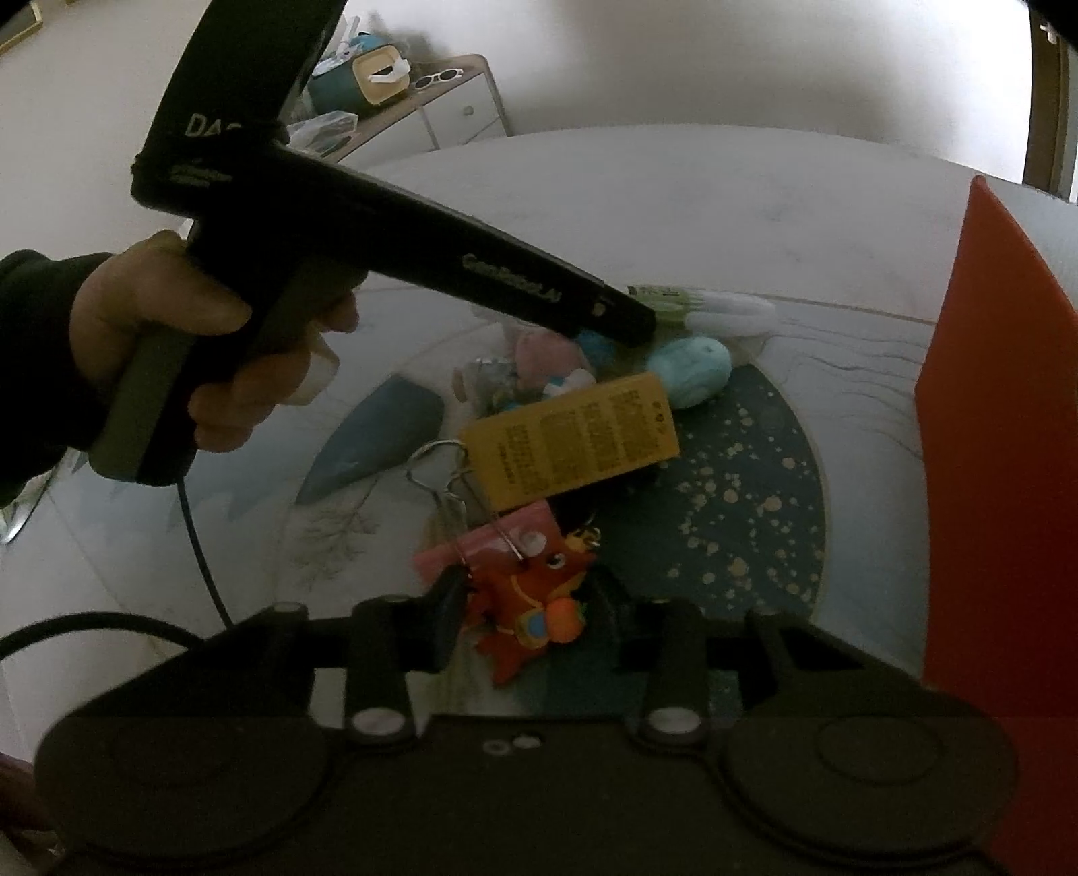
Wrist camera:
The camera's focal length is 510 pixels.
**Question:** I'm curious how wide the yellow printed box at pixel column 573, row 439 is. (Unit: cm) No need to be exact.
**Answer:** 3 centimeters

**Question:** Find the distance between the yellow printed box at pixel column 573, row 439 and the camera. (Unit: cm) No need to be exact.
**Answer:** 15 centimeters

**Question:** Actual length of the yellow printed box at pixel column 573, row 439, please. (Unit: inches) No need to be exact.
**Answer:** 3 inches

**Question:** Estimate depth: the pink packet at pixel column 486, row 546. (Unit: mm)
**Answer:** 145 millimeters

